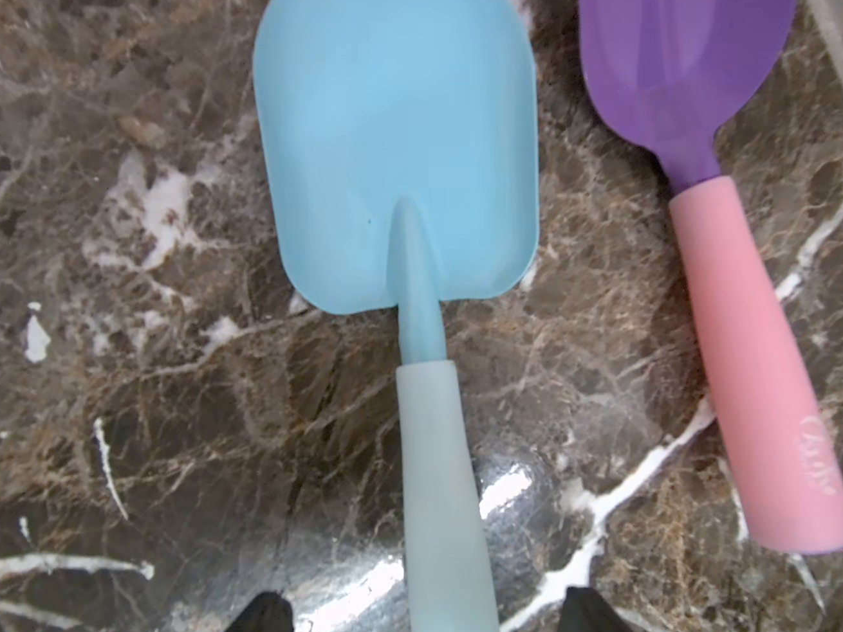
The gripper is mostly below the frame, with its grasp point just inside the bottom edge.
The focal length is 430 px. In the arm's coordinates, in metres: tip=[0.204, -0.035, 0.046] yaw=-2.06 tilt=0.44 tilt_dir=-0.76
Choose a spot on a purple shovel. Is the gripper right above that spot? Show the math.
Purple shovel: pixel (679, 44)
Spot straight below the gripper: (419, 569)
Error right in the image ≈ 0.080 m
Error up in the image ≈ 0.141 m
Image right, in the arm's axes = (cos(yaw), sin(yaw)) = (cos(-2.06), sin(-2.06)) = (-0.470, -0.883)
Image up, in the arm's axes = (-sin(yaw), cos(yaw)) = (0.883, -0.470)
Move = error right × image right + error up × image up = 0.080 × (-0.470, -0.883) + 0.141 × (0.883, -0.470) = (0.087, -0.137) m
Target = tip + move = (0.204, -0.035) + (0.087, -0.137) = (0.291, -0.172) m
Distance to move = √(0.087² + (-0.137)²) = 0.162 m
Lined up (within 0.02 m)? 0.162 ≥ 0.02, so no
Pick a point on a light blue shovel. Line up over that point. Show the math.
Light blue shovel: pixel (392, 69)
Spot straight below the gripper: (419, 569)
Error right in the image ≈ -0.008 m
Error up in the image ≈ 0.119 m
Image right, in the arm's axes = (cos(yaw), sin(yaw)) = (cos(-2.06), sin(-2.06)) = (-0.470, -0.883)
Image up, in the arm's axes = (-sin(yaw), cos(yaw)) = (0.883, -0.470)
Move = error right × image right + error up × image up = -0.008 × (-0.470, -0.883) + 0.119 × (0.883, -0.470) = (0.109, -0.049) m
Target = tip + move = (0.204, -0.035) + (0.109, -0.049) = (0.313, -0.084) m
Distance to move = √(0.109² + (-0.049)²) = 0.120 m
Already lined up (within 0.02 m)? 0.120 ≥ 0.02, so no
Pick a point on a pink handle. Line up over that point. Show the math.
Pink handle: pixel (778, 443)
Spot straight below the gripper: (419, 569)
Error right in the image ≈ 0.099 m
Error up in the image ≈ 0.030 m
Image right, in the arm's axes = (cos(yaw), sin(yaw)) = (cos(-2.06), sin(-2.06)) = (-0.470, -0.883)
Image up, in the arm's axes = (-sin(yaw), cos(yaw)) = (0.883, -0.470)
Move = error right × image right + error up × image up = 0.099 × (-0.470, -0.883) + 0.030 × (0.883, -0.470) = (-0.020, -0.102) m
Target = tip + move = (0.204, -0.035) + (-0.020, -0.102) = (0.184, -0.137) m
Distance to move = √((-0.020)² + (-0.102)²) = 0.104 m
Already lined up (within 0.02 m)? 0.104 ≥ 0.02, so no
